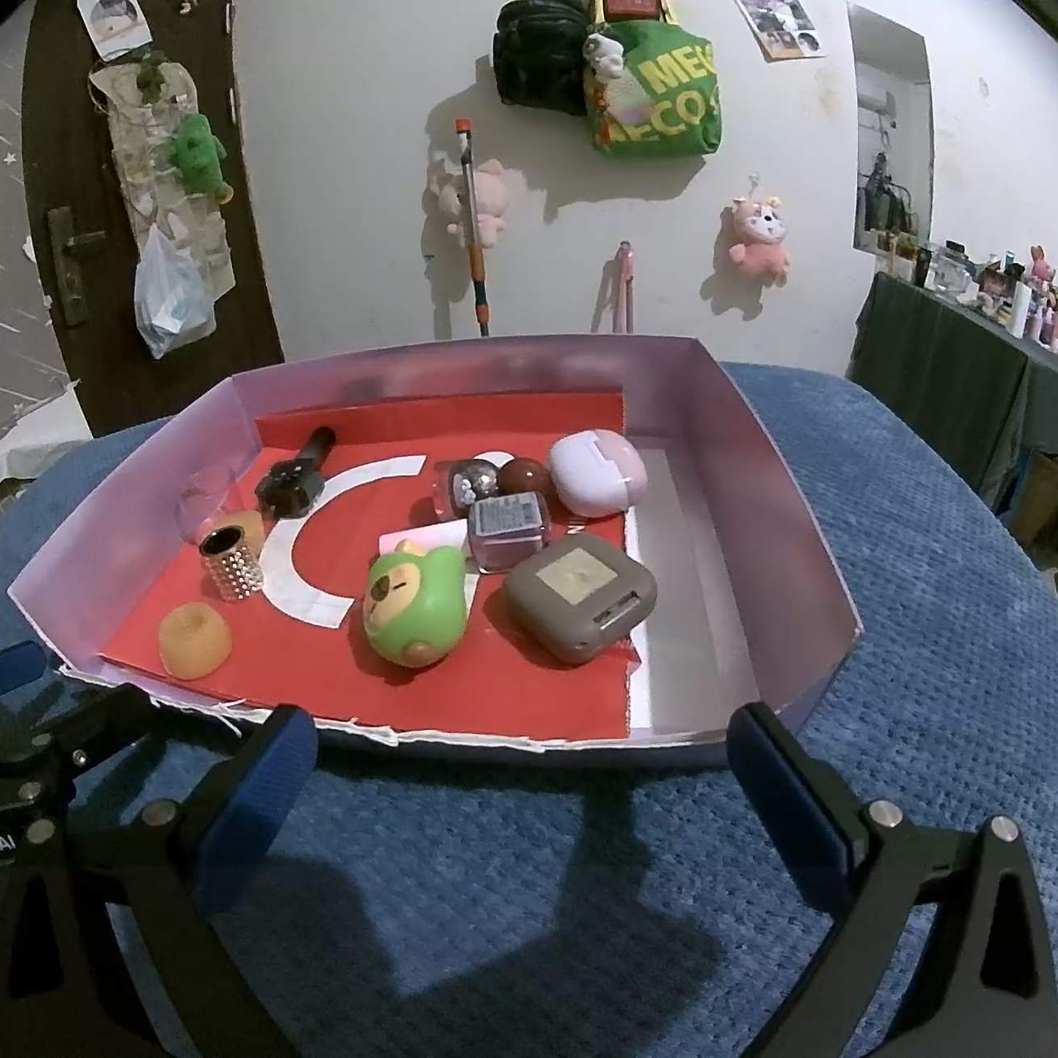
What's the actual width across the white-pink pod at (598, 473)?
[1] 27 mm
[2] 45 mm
2
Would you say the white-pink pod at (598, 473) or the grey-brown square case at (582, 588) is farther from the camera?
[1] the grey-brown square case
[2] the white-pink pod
2
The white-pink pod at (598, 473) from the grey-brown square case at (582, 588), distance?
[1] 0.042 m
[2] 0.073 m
2
